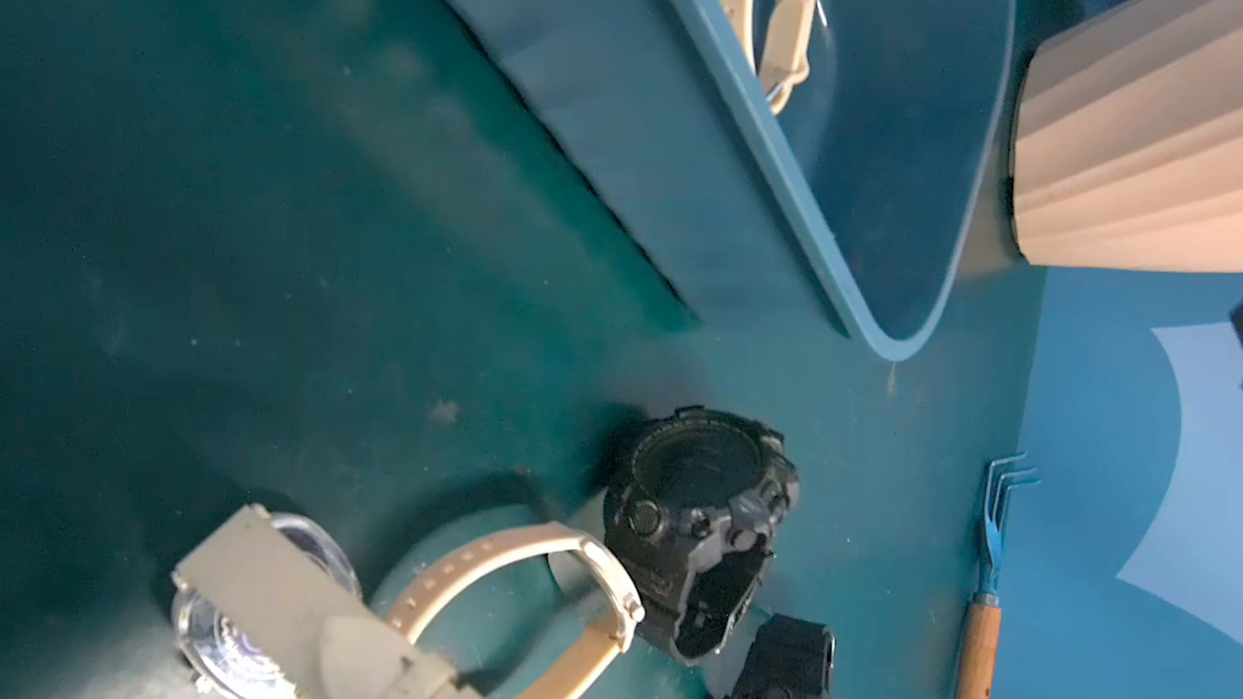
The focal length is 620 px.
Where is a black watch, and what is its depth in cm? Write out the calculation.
Pixel: (705, 484)
Endpoints: (642, 636), (734, 415)
Span in the image = sqrt((734 - 642)^2 + (636 - 415)^2) = 239 px
Real span: about 6.8 cm
Distance = focal length * real span / span in the image = 620 * 6.8 / 239 = 17.6 cm
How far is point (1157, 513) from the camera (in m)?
0.53
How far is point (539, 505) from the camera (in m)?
0.18
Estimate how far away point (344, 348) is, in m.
0.14
